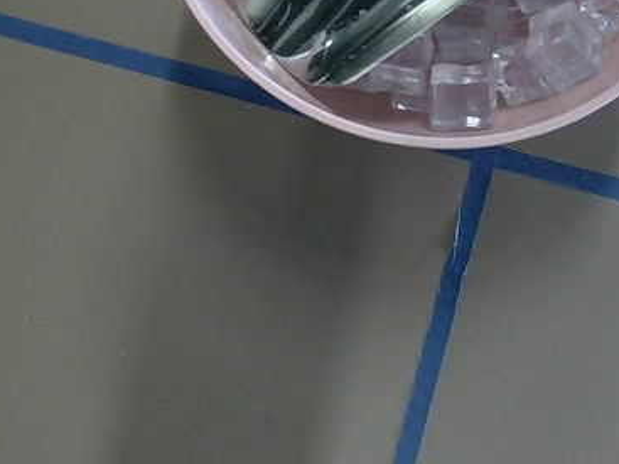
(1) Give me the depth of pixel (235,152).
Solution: 35.6 cm
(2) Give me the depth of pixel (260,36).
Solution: 29.2 cm
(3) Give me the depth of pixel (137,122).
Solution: 36.1 cm
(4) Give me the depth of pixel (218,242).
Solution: 35.6 cm
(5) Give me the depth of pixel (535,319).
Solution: 34.0 cm
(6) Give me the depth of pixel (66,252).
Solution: 36.4 cm
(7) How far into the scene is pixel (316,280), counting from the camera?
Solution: 35.1 cm
